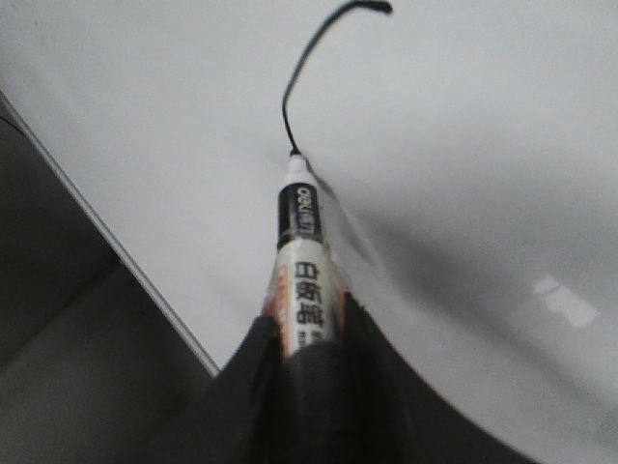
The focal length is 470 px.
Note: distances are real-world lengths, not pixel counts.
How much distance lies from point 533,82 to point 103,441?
1.174 meters

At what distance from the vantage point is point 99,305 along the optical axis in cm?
118.7

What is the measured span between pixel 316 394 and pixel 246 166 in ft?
0.476

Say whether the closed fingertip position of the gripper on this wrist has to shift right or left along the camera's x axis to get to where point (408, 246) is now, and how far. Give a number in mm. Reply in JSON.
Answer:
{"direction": "right", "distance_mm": 33}

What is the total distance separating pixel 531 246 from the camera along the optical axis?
131mm

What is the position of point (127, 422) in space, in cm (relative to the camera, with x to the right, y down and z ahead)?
(-39.1, 44.3, 105.4)

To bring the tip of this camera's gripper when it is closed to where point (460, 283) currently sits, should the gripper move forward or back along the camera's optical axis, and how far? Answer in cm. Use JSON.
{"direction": "forward", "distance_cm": 3.8}

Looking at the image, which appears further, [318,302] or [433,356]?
[433,356]

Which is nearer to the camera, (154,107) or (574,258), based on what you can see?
(574,258)

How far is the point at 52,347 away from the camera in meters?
1.169

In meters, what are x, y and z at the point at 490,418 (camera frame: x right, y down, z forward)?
(0.064, 0.069, 0.167)

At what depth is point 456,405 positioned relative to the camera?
177mm

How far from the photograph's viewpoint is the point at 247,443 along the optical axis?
0.066m

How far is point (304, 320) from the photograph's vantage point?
0.353ft

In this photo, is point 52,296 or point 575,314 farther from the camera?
point 52,296

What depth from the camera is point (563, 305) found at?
13.1 cm

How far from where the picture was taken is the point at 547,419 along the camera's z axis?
149 mm

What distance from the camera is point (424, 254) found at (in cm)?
16.1

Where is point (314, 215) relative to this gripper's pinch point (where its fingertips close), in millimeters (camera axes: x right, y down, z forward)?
(0, -34, 31)

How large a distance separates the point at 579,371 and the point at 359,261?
0.080 metres

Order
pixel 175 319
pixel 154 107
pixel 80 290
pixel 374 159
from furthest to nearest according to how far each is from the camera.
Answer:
pixel 80 290, pixel 175 319, pixel 154 107, pixel 374 159

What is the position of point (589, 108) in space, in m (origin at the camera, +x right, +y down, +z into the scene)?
(0.064, -0.025, 0.108)

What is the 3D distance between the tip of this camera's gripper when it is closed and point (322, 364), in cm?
2.6

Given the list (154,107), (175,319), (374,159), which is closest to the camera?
(374,159)

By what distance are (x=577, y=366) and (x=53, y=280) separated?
1167mm

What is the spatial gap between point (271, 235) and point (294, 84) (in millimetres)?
77

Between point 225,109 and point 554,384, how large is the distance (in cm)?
16.0
